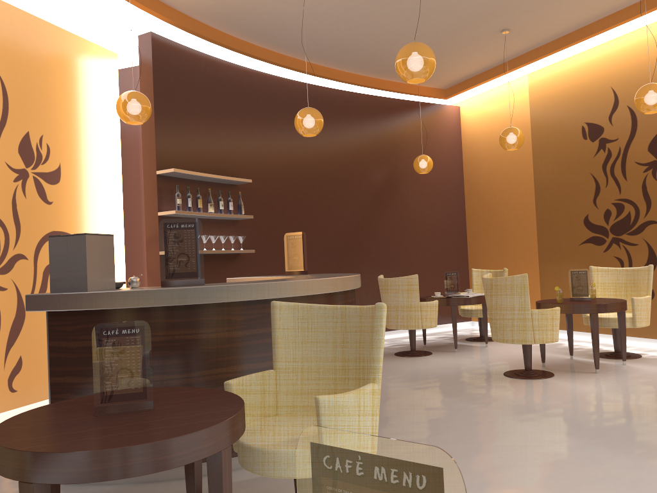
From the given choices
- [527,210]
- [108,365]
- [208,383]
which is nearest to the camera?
[108,365]

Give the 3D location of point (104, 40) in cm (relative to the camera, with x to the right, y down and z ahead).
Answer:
(-257, -237, 653)

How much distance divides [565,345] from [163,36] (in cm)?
615

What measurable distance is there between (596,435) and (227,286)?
8.39ft

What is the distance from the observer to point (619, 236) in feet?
23.8

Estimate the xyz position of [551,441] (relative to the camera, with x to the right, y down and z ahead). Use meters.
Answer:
(1.42, 1.24, 3.62)

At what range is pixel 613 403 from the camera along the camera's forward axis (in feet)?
14.6

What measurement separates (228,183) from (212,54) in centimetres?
164

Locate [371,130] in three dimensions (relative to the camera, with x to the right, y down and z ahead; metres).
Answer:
(0.68, -1.81, 8.87)

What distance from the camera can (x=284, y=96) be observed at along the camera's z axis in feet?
25.9

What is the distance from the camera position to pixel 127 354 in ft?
7.00

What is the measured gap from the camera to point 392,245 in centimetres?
897

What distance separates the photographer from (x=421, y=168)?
8549 millimetres

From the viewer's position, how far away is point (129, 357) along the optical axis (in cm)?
213

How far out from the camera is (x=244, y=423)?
6.94 feet

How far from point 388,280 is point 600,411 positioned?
314 cm

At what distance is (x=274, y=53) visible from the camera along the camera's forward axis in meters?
7.45

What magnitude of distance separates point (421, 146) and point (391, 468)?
9119mm

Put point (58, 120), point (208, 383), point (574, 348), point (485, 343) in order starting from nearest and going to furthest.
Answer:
point (208, 383)
point (58, 120)
point (574, 348)
point (485, 343)

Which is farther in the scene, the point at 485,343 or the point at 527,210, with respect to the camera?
the point at 527,210

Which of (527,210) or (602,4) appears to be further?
(527,210)

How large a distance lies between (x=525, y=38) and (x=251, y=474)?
6484 millimetres
